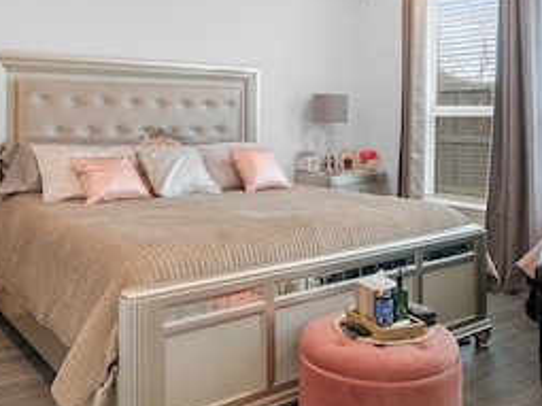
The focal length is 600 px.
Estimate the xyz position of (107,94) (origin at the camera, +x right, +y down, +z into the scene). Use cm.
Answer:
(-109, -75, 407)

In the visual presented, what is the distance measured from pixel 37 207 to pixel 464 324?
228 cm

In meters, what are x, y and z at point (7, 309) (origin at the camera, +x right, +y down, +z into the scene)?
(-1.43, 0.55, 3.51)

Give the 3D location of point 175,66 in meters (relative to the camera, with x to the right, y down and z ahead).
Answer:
(-0.68, -1.00, 4.30)

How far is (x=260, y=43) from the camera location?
4.85 metres

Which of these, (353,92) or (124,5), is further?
(353,92)

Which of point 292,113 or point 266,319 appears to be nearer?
point 266,319

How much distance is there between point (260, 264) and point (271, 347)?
323mm

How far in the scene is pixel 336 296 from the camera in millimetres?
2570

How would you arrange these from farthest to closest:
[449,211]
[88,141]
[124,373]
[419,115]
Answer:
1. [419,115]
2. [88,141]
3. [449,211]
4. [124,373]

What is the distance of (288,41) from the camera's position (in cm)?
499

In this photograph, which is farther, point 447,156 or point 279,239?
point 447,156

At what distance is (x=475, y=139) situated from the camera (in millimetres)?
4642

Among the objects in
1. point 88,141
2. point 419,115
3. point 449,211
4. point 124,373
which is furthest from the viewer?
point 419,115

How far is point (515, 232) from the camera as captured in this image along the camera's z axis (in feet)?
13.4

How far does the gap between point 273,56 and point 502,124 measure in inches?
76.1

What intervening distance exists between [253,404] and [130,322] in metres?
0.63

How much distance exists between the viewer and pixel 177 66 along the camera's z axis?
14.1 ft

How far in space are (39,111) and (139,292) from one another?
222cm

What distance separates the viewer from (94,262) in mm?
2304

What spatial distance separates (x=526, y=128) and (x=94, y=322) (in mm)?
3076

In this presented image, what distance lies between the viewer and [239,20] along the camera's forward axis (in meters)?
4.71

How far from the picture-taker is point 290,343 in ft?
8.09
